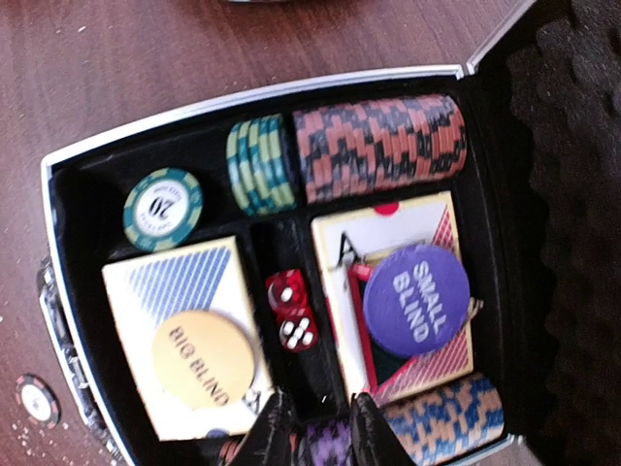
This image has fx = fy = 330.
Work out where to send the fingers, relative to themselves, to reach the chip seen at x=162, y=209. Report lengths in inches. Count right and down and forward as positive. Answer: (-2.7, -1.6, 2.6)
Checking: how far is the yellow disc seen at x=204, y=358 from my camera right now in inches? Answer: 5.0
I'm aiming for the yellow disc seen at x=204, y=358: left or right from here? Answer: left
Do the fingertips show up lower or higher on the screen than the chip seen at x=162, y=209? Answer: lower
